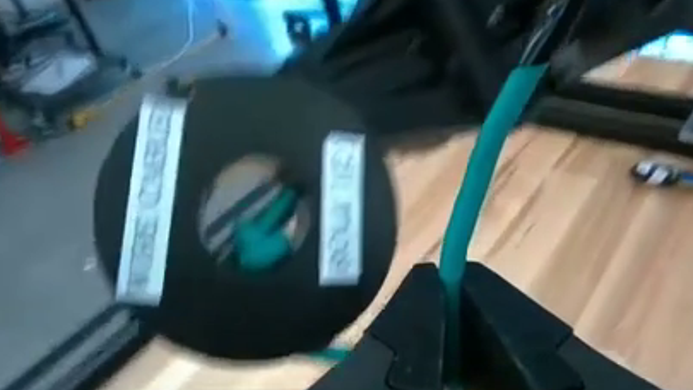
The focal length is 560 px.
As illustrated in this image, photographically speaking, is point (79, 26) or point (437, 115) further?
point (79, 26)

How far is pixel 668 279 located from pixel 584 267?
5.8cm

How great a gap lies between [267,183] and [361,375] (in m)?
0.07

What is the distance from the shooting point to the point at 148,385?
1.374 ft

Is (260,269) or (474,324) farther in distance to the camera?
(260,269)

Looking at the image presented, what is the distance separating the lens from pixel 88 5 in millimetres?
4702

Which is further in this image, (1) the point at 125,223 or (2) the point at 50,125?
(2) the point at 50,125

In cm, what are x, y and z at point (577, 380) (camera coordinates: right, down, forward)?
(2.6, 2.1, 5.9)

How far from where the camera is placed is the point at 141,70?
3299 mm

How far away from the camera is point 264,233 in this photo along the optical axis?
12.8 centimetres

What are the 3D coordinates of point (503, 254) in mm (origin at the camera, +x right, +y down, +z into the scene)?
(127, 47, 436)

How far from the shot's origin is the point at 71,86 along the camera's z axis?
3126 mm

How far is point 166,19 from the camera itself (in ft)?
13.08

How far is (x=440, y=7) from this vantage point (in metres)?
0.14

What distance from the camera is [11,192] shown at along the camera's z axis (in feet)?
8.26

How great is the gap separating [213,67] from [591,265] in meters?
2.96

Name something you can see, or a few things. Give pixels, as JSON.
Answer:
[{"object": "cord", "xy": [488, 161]}]

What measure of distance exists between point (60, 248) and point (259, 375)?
6.359ft
